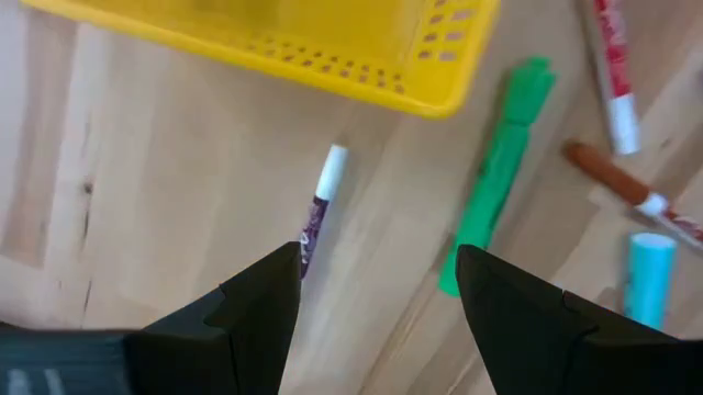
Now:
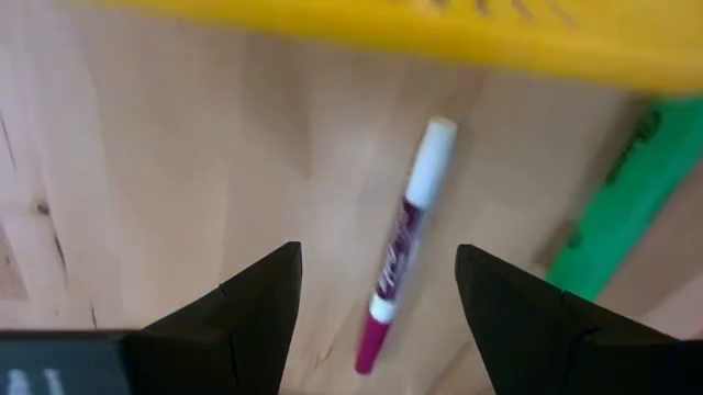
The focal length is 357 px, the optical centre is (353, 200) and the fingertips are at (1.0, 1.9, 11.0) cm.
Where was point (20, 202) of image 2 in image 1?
[73, 181]
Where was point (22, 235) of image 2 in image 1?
[63, 208]
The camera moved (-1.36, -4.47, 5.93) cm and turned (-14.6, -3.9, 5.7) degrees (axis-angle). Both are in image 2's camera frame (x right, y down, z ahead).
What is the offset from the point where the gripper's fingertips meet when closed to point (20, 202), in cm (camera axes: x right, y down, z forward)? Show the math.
In image 1: (73, 181)
Lens distortion: small
Without the rotation = (73, 181) rotated by (14.6, 3.9, -5.7) degrees = (96, 117)
Disparity in y = 117 - 202 = -85 px
Pixels from centre = 117 - 200 = -83 px
Depth = (focal length × move down - pixels from centre × move ahead) / disparity = (357 × (-4.47) - (-83) × 5.93) / (-85) = (-1595.79 - (-492.19)) / (-85) = -1103.6 / (-85) = 13.0 cm
Right of the camera ≈ -12.3 cm
Down from the camera ≈ 0.1 cm
From the fingertips = (right, down, depth) - fingertips = (-12.3, 0.1, 13.0) - (1.0, 1.9, 11.0) = (-13.3, -1.8, 2.0) cm
Between the fingers? no
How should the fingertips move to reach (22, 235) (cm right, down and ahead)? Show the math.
In image 1: (63, 208)
Lens distortion: small
Without the rotation = (63, 208) rotated by (14.6, 3.9, -5.7) degrees = (95, 145)
Disparity in y = 145 - 235 = -90 px
Pixels from centre = 145 - 200 = -55 px
Depth = (focal length × move down - pixels from centre × move ahead) / disparity = (357 × (-4.47) - (-55) × 5.93) / (-90) = (-1595.79 - (-326.15)) / (-90) = -1269.64 / (-90) = 14.1 cm
Right of the camera ≈ -13.3 cm
Down from the camera ≈ 1.4 cm
From the fingertips = (right, down, depth) - fingertips = (-13.3, 1.4, 14.1) - (1.0, 1.9, 11.0) = (-14.3, -0.5, 3.1) cm
Between the fingers? no
